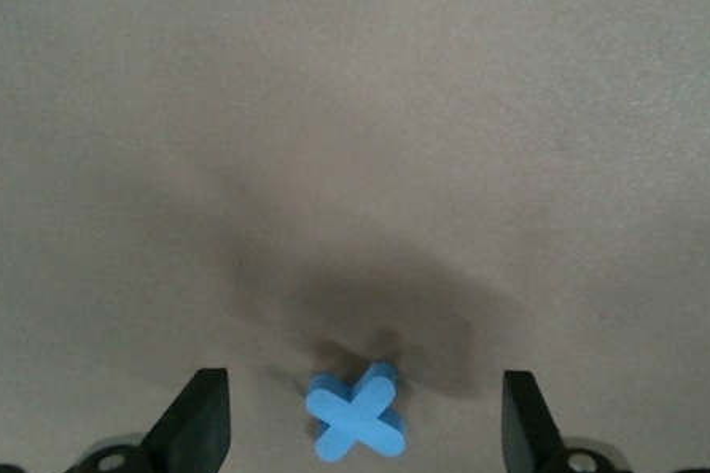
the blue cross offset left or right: 0.1 cm left
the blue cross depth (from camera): 15.5 cm
